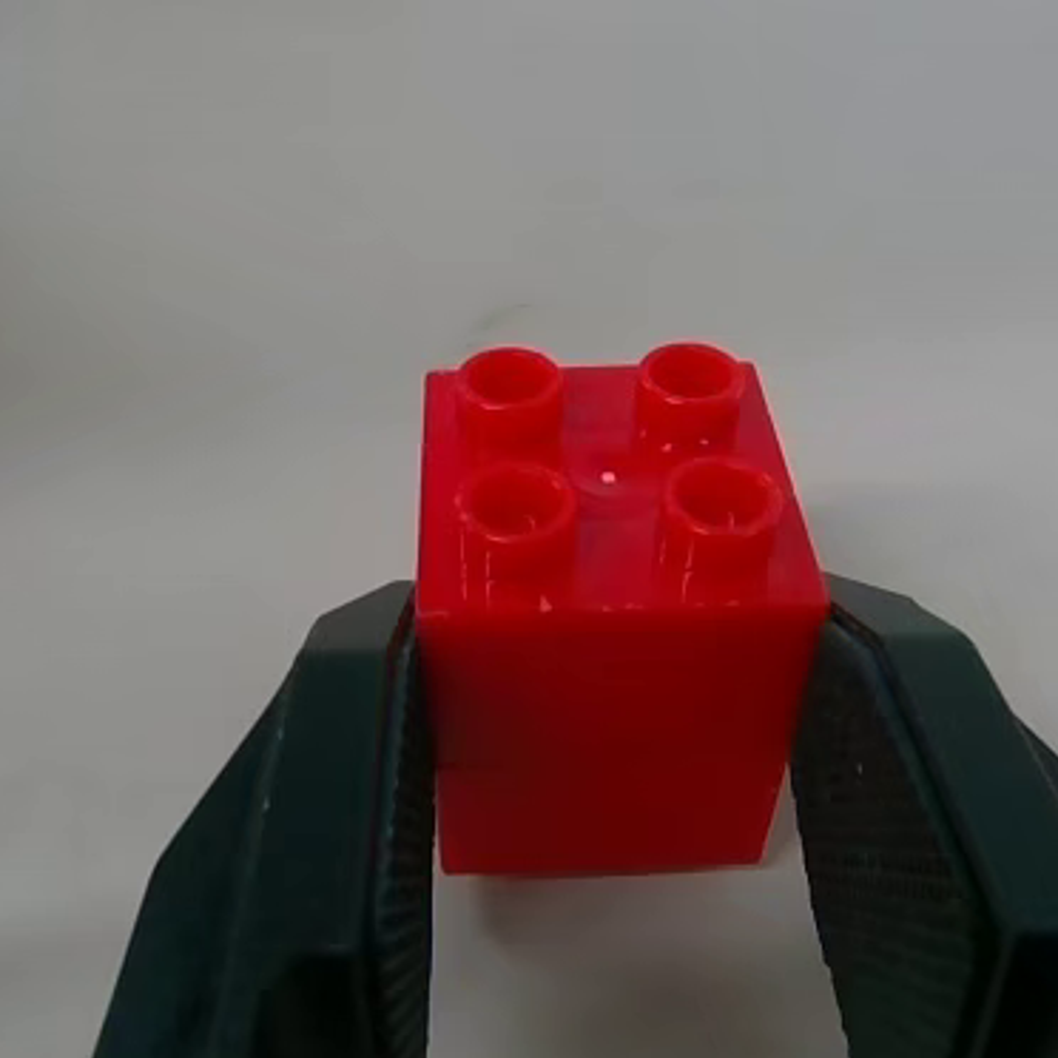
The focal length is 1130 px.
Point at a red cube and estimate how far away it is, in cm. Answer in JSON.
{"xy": [612, 632], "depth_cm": 8.1}
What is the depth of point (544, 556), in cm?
8.0
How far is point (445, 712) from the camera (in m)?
0.086
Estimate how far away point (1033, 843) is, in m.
0.062
